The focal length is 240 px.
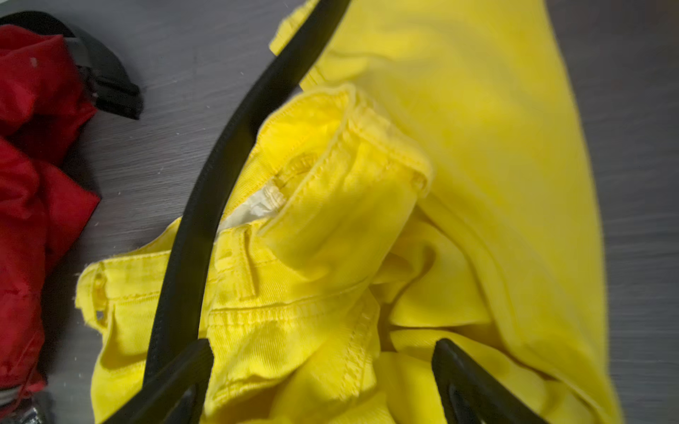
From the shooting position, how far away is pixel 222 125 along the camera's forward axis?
0.252 m

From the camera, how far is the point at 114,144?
290 mm

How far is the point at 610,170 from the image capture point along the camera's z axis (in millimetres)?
161

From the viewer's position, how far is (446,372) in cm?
9.0

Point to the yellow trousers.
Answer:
(458, 147)

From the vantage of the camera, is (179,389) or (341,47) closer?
(179,389)

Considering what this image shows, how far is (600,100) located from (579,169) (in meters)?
0.050

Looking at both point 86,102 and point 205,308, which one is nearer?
point 205,308

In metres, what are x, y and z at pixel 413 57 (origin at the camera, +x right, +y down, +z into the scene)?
(0.068, -0.117, 0.190)

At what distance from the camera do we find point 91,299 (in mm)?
187

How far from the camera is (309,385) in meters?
0.135

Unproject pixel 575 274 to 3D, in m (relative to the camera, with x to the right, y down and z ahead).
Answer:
(0.161, 0.037, 0.154)

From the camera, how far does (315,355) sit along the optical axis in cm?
13.9

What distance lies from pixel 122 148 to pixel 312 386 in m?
0.325

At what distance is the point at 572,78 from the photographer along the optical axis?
0.174 m

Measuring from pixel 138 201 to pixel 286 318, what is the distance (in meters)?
0.238

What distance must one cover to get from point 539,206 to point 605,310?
6.9 cm

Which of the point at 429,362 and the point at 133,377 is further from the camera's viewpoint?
the point at 133,377

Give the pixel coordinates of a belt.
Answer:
[195,227]
